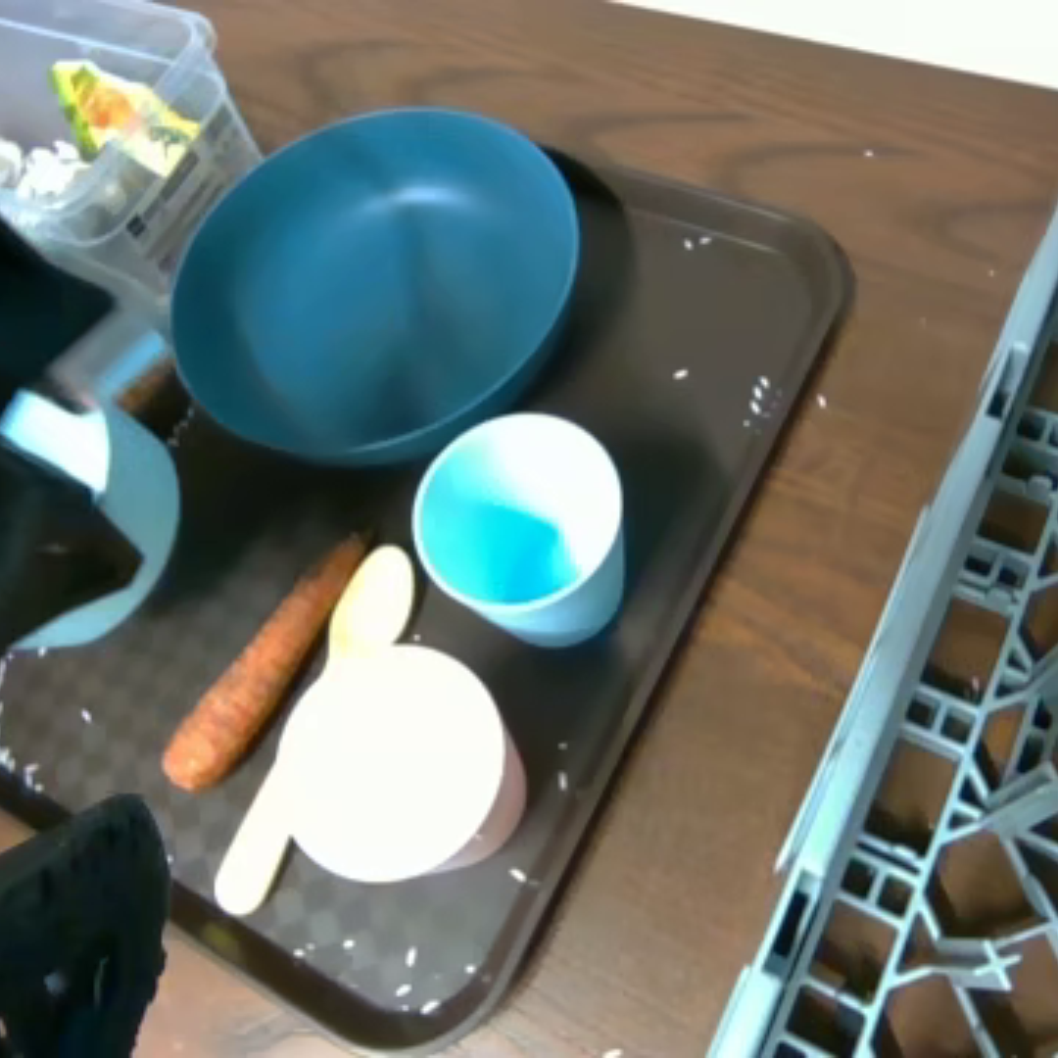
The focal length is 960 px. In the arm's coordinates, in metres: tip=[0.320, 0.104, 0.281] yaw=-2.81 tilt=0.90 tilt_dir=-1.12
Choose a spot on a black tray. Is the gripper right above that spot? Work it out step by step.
Black tray: pixel (718, 277)
Spot straight below the gripper: (734, 963)
Gap right in the picture ≈ 0.009 m
Gap up in the picture ≈ 0.309 m
Picture right, in the arm's axes = (cos(yaw), sin(yaw)) = (cos(-2.81), sin(-2.81)) = (-0.946, -0.326)
Picture up, in the arm's axes = (-sin(yaw), cos(yaw)) = (0.326, -0.946)
Move = gap right * picture right + gap up * picture up = 0.009 * (-0.946, -0.326) + 0.309 * (0.326, -0.946) = (0.092, -0.295) m
New position = tip + move = (0.320, 0.104) + (0.092, -0.295) = (0.412, -0.191) m
Distance to move = sqrt(0.092^2 + (-0.295)^2) = 0.309 m
Lined up (within 0.02 m)? 0.309 >= 0.02, so no
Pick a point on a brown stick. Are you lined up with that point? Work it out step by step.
Brown stick: pixel (221, 724)
Spot straight below the gripper: (734, 963)
Gap right in the picture ≈ -0.202 m
Gap up in the picture ≈ 0.087 m
Picture right, in the arm's axes = (cos(yaw), sin(yaw)) = (cos(-2.81), sin(-2.81)) = (-0.946, -0.326)
Picture up, in the arm's axes = (-sin(yaw), cos(yaw)) = (0.326, -0.946)
Move = gap right * picture right + gap up * picture up = -0.202 * (-0.946, -0.326) + 0.087 * (0.326, -0.946) = (0.219, -0.016) m
New position = tip + move = (0.320, 0.104) + (0.219, -0.016) = (0.539, 0.088) m
Distance to move = sqrt(0.219^2 + (-0.016)^2) = 0.220 m
Lined up (within 0.02 m)? 0.220 >= 0.02, so no
